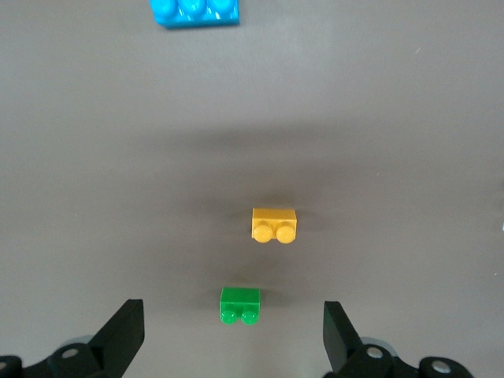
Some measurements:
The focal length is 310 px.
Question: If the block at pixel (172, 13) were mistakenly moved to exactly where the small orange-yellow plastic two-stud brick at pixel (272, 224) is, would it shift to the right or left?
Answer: Right.

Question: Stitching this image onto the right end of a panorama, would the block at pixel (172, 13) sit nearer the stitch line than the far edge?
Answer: Yes.

